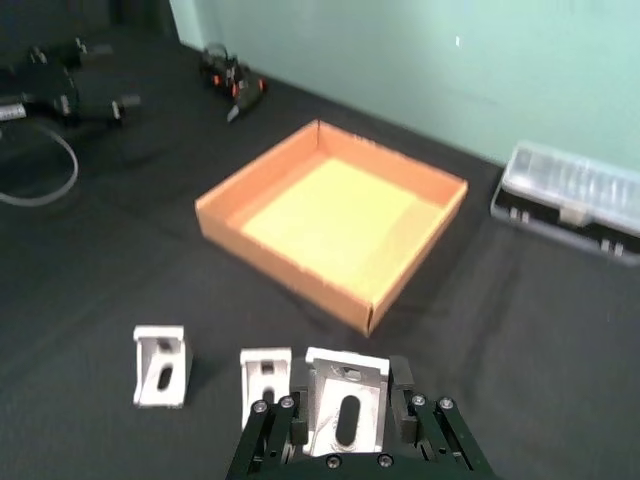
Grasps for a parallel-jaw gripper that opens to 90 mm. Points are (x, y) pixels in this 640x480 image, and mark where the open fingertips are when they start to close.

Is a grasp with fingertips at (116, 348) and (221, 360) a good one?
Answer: Yes

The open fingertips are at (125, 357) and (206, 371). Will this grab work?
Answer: Yes

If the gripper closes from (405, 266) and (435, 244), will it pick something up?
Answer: No

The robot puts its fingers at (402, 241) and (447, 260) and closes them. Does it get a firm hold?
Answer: Yes

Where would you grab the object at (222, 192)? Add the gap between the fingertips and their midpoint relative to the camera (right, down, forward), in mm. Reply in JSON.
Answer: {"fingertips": [[400, 244], [443, 265]], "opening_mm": 46, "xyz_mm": [100, 14, 386]}

